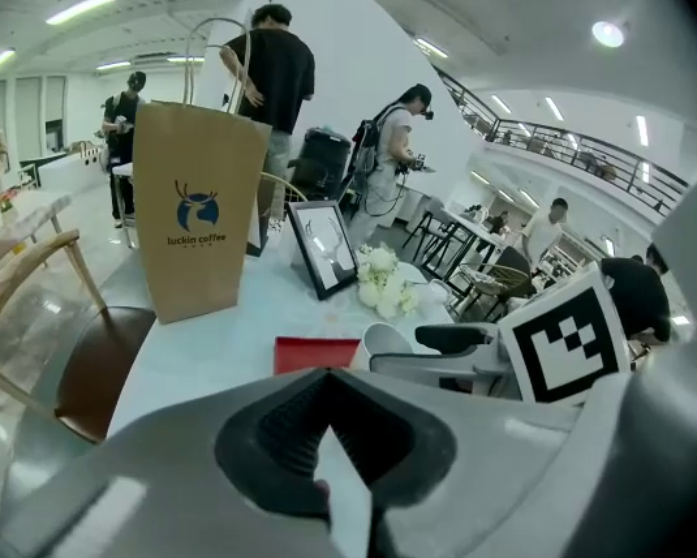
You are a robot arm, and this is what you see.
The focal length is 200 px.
1. Tell me the distance from the viewpoint to pixel (297, 347). No need to be exact. Tell me briefly.
The depth of pixel (297, 347) is 0.3 metres.
2. Between pixel (304, 114) and pixel (431, 218), what's the distance? No need to be exact. Tell me briefly.
Going straight from pixel (304, 114) to pixel (431, 218) covers 2.1 metres.
3. Depth-wise, which is further back, pixel (465, 154) or pixel (431, 218)? Tell me briefly.
Of pixel (465, 154) and pixel (431, 218), the more distant from the viewpoint is pixel (465, 154).
4. Is pixel (390, 94) farther from the camera than pixel (199, 125), or is it the other way around? Tell me briefly.
Of pixel (390, 94) and pixel (199, 125), the one farther from the camera is pixel (390, 94).
5. Pixel (304, 114) — depth? No need to be exact. Tell me briefly.
Pixel (304, 114) is at a depth of 2.0 metres.
6. Would pixel (168, 206) be more than 0.3 metres from the camera in this shot? Yes or no?
No
